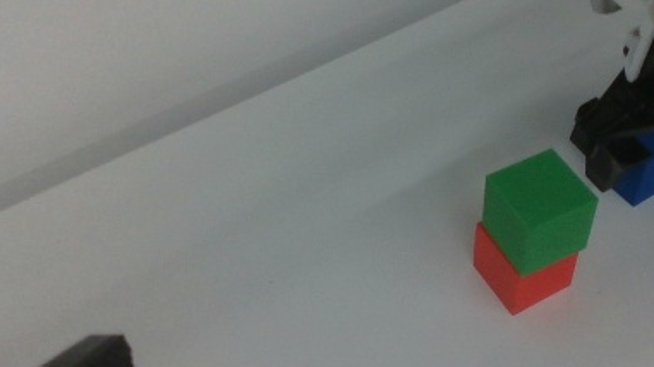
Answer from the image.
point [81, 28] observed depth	64 centimetres
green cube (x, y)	[539, 201]
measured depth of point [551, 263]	47 centimetres
